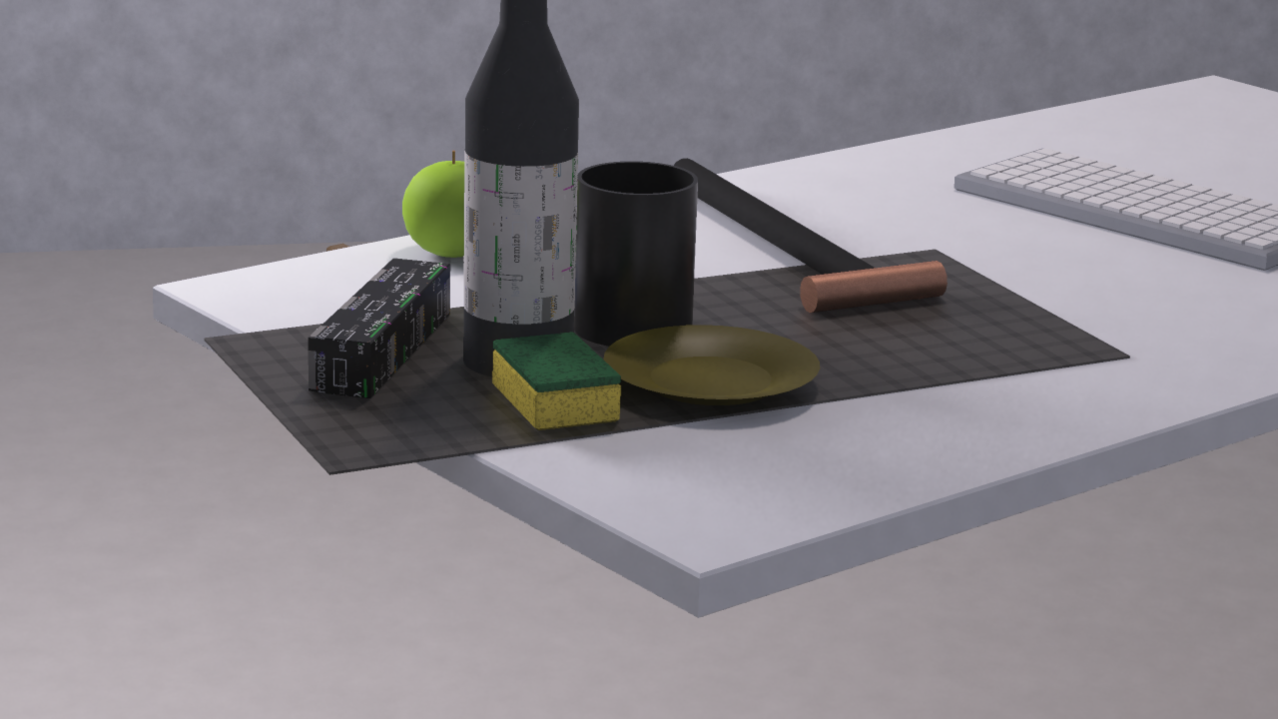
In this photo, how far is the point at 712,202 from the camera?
7.256 ft

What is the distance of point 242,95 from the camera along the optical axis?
4.691 meters

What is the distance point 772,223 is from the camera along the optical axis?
6.970ft

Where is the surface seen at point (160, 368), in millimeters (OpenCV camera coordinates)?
(-739, 15, 4184)

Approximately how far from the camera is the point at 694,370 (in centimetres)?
185.2

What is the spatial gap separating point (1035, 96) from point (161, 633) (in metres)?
2.277

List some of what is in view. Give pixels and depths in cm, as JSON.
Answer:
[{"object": "hammer", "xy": [820, 254], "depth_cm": 205.6}, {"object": "sponge", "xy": [556, 380], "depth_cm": 174.5}]

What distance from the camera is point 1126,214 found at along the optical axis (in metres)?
2.206

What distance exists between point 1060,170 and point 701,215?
327 millimetres

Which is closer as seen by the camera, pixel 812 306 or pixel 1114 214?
pixel 812 306

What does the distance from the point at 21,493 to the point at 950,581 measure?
49.91 inches

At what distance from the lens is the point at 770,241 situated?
83.87 inches

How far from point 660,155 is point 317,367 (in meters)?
3.115

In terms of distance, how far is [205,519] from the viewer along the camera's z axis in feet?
11.955

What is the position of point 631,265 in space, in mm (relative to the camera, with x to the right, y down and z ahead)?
(-5, -66, 1882)

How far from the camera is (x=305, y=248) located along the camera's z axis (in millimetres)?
4778

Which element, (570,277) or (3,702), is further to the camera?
(3,702)

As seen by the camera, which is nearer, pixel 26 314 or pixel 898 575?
pixel 898 575
